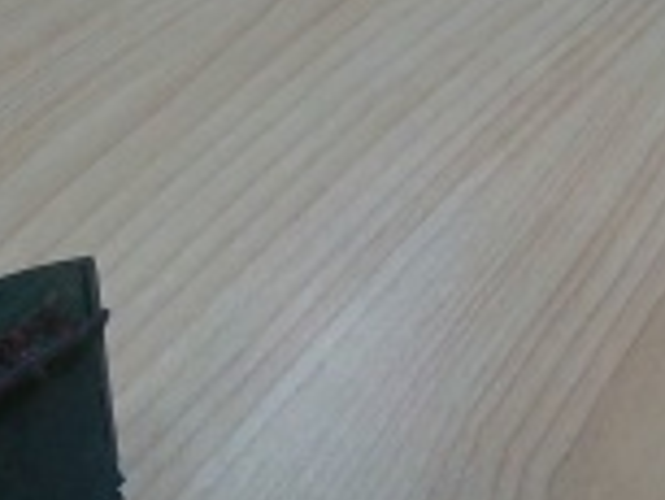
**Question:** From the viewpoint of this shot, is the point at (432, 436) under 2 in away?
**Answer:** Nope.

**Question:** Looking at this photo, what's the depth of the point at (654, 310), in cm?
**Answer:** The depth of the point at (654, 310) is 15.7 cm.

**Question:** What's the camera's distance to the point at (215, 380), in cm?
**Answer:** Looking through the camera, the point at (215, 380) is about 15.3 cm away.

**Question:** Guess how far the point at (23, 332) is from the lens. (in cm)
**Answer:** The z-distance from the camera to the point at (23, 332) is 8.1 cm.

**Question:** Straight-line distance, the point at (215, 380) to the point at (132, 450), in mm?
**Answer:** The actual distance between the point at (215, 380) and the point at (132, 450) is close to 17 mm.

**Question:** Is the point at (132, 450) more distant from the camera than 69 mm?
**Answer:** Yep.

